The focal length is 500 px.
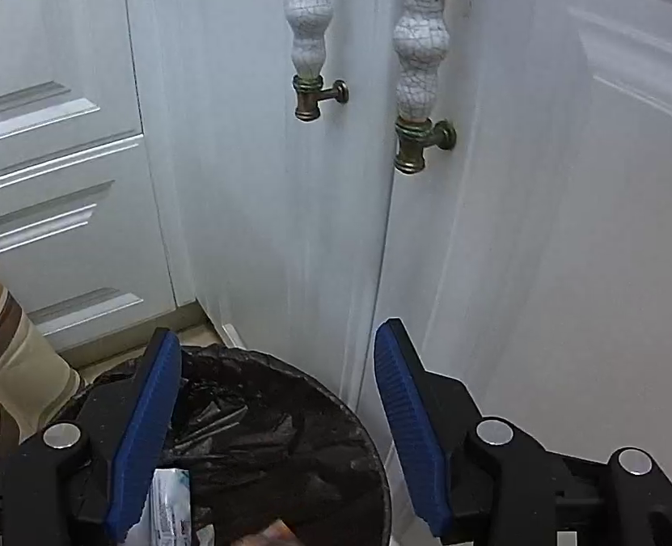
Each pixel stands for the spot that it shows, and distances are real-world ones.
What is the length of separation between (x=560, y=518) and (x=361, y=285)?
0.846ft

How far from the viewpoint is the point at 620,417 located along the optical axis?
0.601 ft

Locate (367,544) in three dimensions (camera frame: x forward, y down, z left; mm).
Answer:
(299, 183, -26)

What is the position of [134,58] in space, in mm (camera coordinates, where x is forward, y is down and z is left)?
(503, -247, 231)

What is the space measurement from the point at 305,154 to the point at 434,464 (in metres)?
0.271

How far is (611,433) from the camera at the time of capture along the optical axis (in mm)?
189

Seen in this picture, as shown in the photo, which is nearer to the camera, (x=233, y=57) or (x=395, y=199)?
(x=395, y=199)

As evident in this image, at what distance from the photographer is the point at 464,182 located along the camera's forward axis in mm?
220

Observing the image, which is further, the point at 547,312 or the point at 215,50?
the point at 215,50

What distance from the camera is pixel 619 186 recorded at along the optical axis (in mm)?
154

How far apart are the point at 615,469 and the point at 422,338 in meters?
0.219

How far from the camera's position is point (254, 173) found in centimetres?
41.0

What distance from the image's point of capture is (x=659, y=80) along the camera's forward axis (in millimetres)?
125

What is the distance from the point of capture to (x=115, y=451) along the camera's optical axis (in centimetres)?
7.4

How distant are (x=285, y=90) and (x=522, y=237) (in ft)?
0.625

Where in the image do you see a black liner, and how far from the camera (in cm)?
(319,433), 37.4 cm

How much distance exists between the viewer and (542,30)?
0.154m

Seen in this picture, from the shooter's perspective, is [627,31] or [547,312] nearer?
[627,31]
